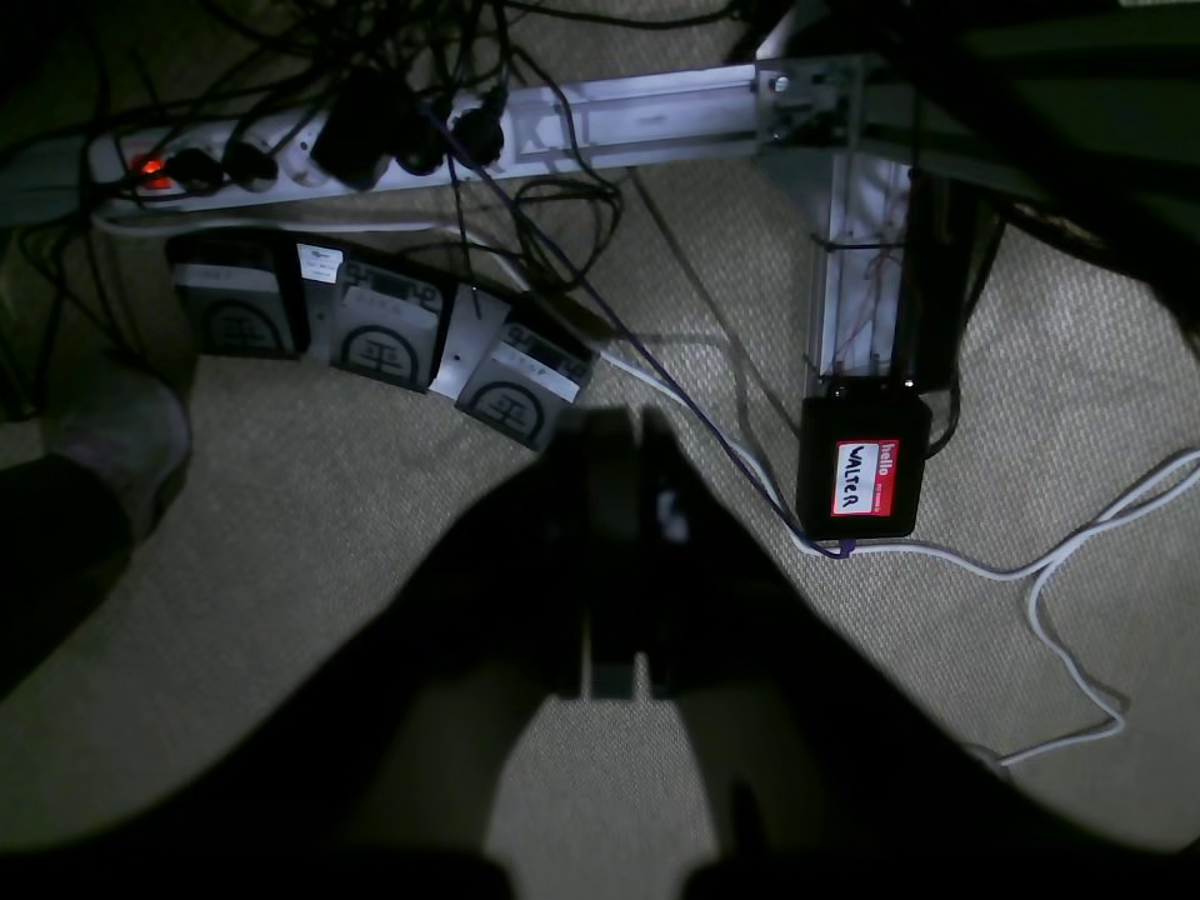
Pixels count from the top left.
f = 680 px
Estimate the name tag's real width, not how big it looks in the image. Roughly is fine. -> 5cm
How far away from the viewer does the power strip sit? Roughly is fine. -> 46cm
Can you tell how far the name tag is from the camera? Roughly is fine. -> 56cm
